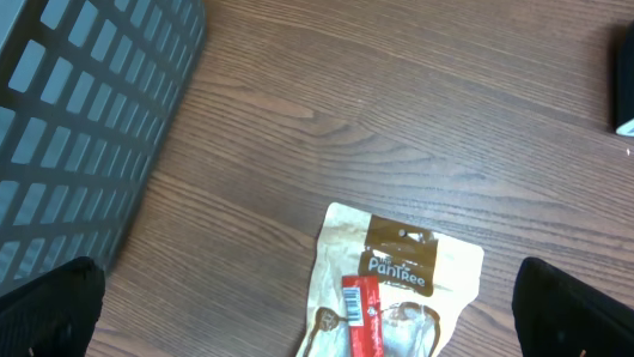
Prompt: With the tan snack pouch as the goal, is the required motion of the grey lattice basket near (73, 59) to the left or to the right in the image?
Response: Right

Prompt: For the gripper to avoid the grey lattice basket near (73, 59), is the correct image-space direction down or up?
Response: Down

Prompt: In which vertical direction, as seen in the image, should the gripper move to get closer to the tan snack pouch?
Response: Down

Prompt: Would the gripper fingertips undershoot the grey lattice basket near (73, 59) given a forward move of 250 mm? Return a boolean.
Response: False

